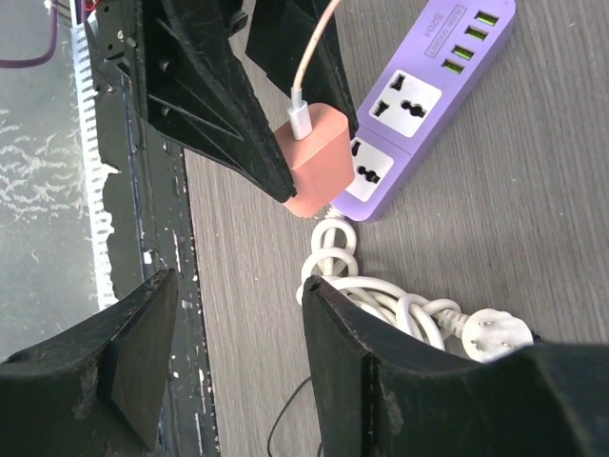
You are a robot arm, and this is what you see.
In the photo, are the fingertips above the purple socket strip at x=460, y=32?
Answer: No
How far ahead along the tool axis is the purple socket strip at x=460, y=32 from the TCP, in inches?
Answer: 6.7 in
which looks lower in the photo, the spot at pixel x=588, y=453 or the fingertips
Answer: The spot at pixel x=588, y=453
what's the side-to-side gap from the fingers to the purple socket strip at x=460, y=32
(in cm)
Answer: Right 13.4 cm
